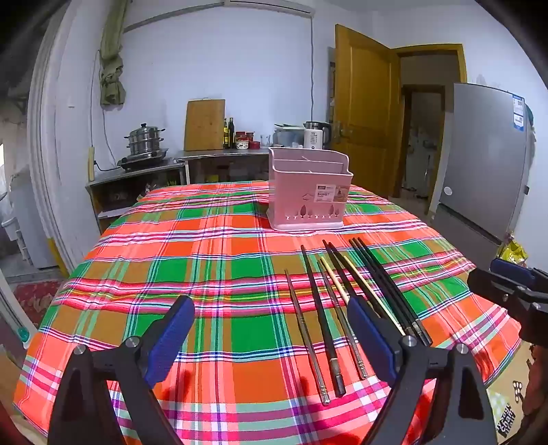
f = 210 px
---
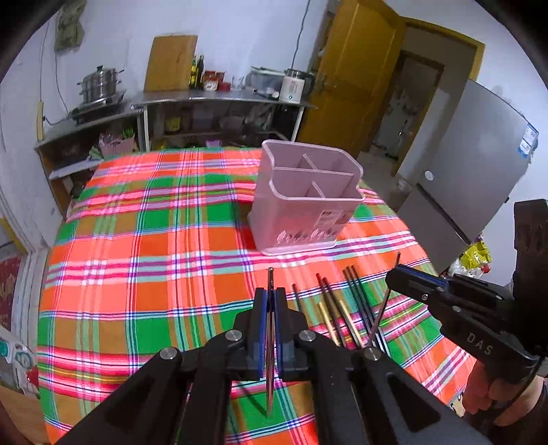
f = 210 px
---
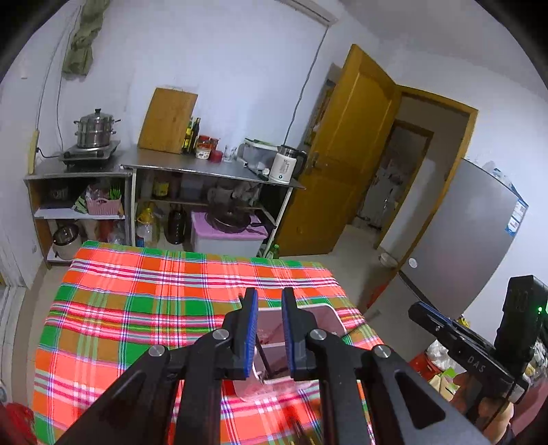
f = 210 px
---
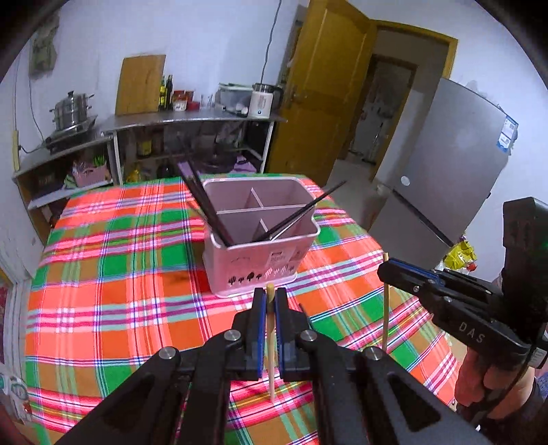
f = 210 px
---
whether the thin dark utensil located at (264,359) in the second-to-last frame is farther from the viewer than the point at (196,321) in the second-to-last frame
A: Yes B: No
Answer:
B
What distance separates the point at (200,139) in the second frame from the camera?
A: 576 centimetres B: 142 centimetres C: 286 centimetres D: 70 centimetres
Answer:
B
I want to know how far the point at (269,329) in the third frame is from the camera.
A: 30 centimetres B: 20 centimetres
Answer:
A
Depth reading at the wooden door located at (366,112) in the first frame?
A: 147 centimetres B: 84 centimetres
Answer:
A
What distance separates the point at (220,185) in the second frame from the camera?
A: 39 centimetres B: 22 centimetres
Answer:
A
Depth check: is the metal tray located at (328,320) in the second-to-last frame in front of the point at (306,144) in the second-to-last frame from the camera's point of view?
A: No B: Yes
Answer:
B
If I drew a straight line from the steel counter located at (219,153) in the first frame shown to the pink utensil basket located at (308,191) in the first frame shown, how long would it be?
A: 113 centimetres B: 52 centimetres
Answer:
A
